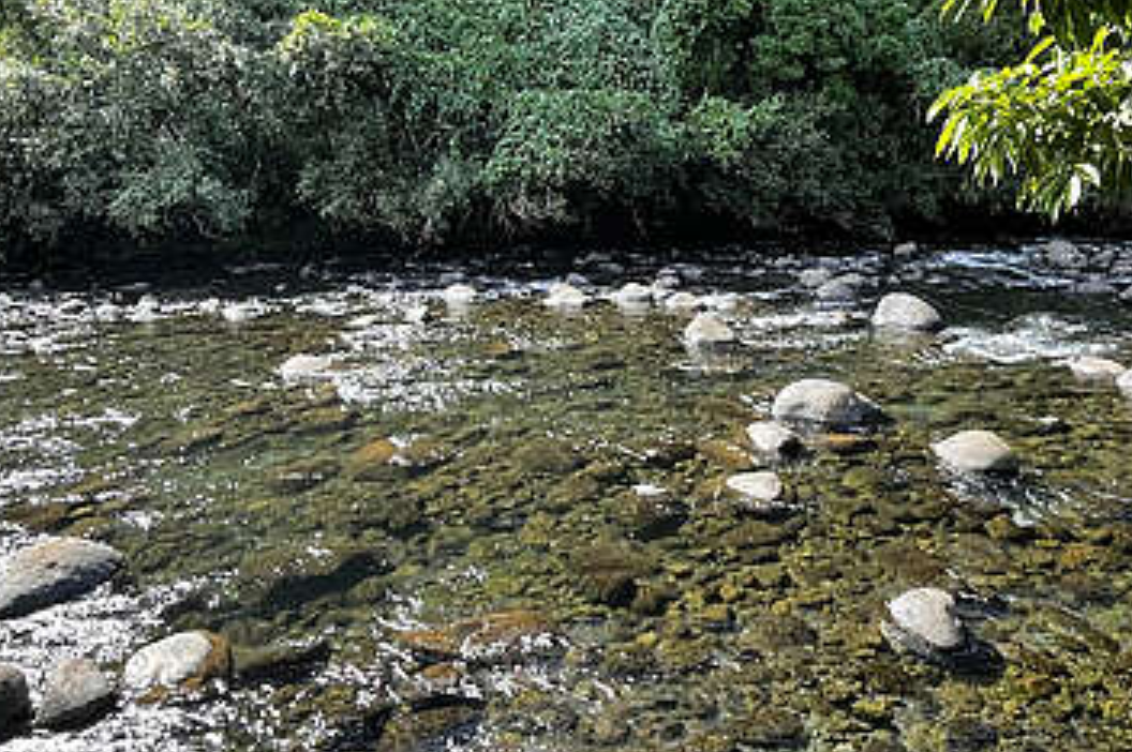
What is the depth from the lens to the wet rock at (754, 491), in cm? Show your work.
Edge pixels: (724, 490), (785, 490)
True span parallel to the image plane ≈ 34.7 cm
Span in pixels = 785 - 724 = 61 px
Focal length ≈ 900 px
Depth = focal length × true span / span in pixels = 900 × 34.7 / 61 = 512.0 cm
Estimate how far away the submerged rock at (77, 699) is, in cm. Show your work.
Edge pixels: (37, 693), (120, 693)
True span parallel to the image plane ≈ 31.6 cm
Span in pixels = 120 - 37 = 83 px
Depth = focal length × true span / span in pixels = 900 × 31.6 / 83 = 342.7 cm
